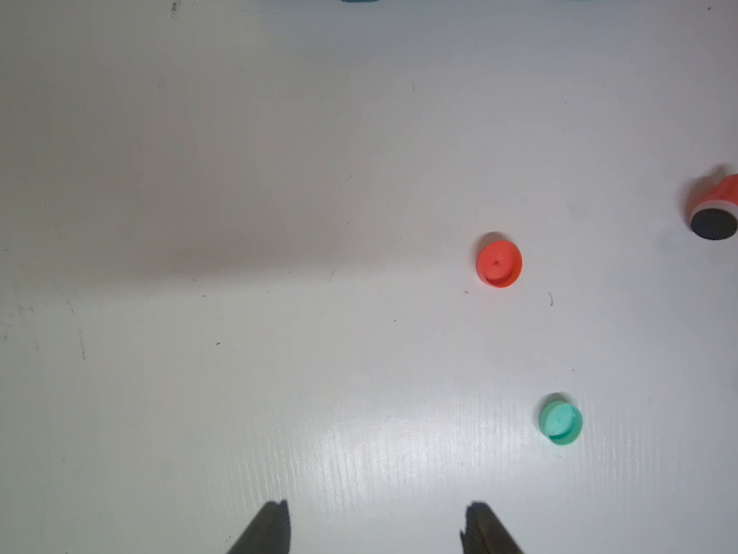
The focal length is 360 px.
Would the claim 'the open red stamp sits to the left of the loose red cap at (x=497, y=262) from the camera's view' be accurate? No.
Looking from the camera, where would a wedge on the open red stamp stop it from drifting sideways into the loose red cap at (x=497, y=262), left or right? Left.
